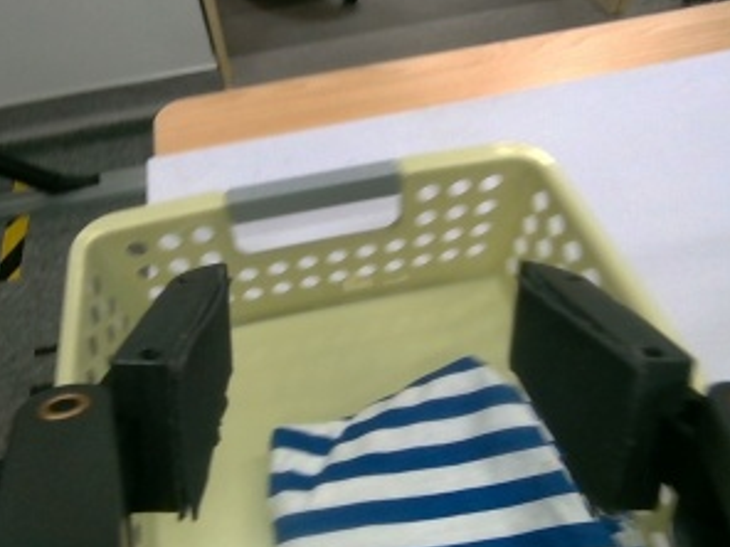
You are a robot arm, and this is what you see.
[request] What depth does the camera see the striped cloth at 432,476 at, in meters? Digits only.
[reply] 0.218
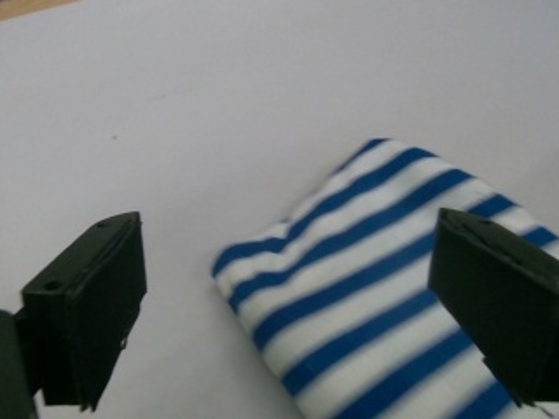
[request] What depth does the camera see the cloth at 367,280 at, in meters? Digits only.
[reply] 0.173
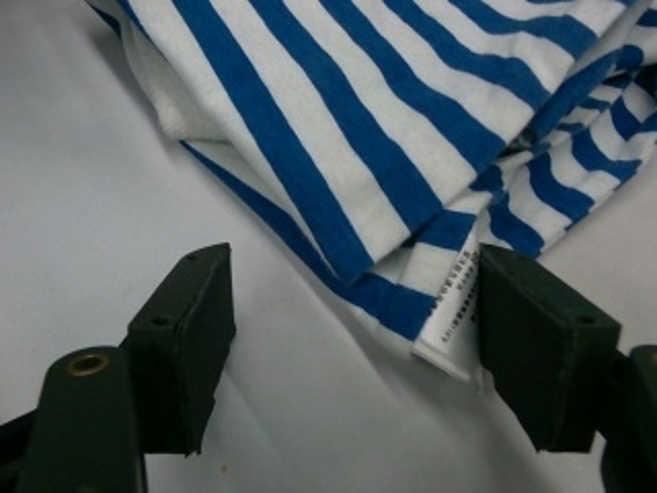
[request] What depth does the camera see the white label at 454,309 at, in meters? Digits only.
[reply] 0.084
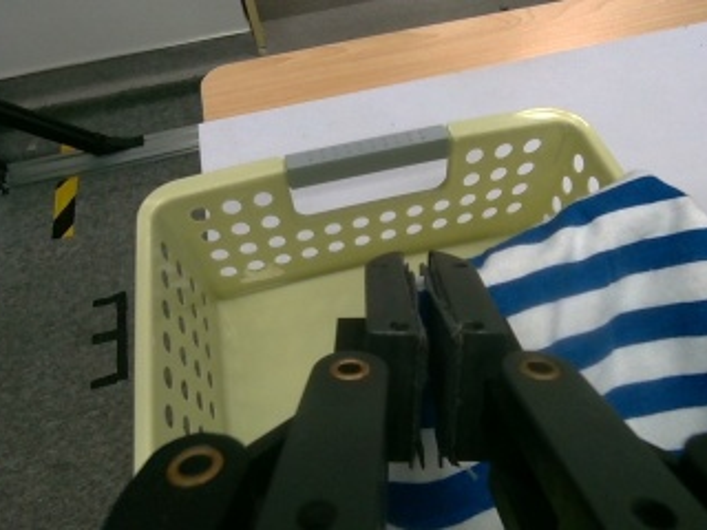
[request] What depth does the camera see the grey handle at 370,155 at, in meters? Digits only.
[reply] 0.222
